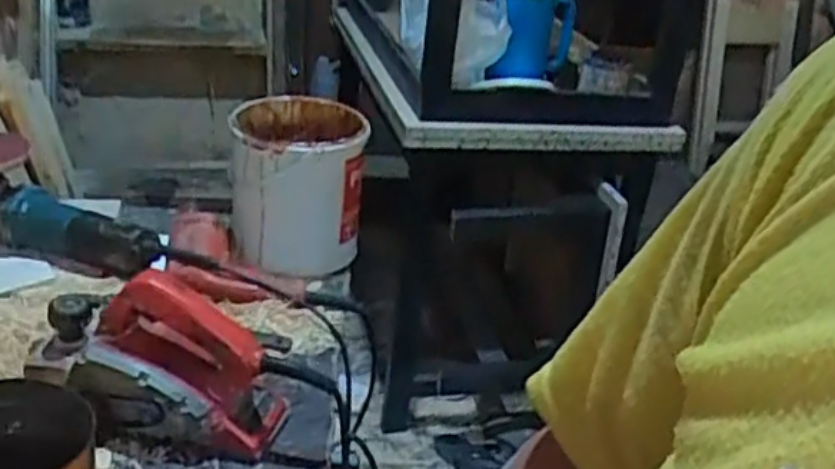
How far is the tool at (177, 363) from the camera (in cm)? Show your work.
Opposite edges: (70, 371), (260, 371)
True size parallel to the image plane ≈ 18.4 cm
Size in the image = 260 − 70 = 190 px
Focal length ≈ 860 px
Depth = focal length × true size ÷ size in the image = 860 × 18.4 ÷ 190 = 83.3 cm
